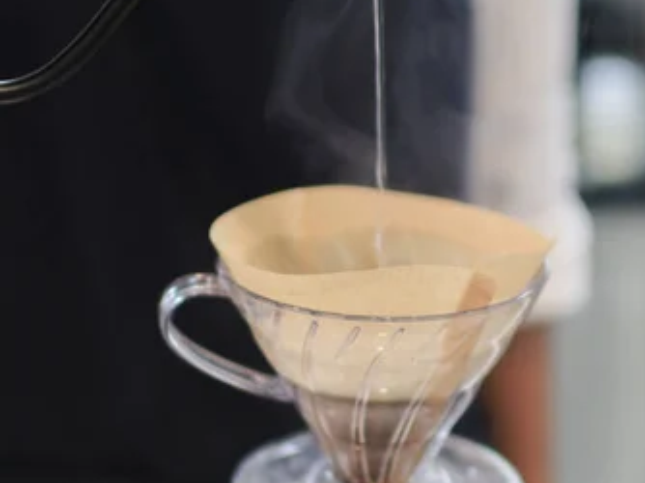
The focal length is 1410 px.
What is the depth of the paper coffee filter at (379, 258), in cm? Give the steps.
Edges: (210, 232), (538, 271)
True size ≈ 13.4 cm
Size in the image = √((538 − 210)² + (271 − 232)²) = 330 px
Distance = focal length × true size ÷ size in the image = 1410 × 13.4 ÷ 330 = 57.3 cm
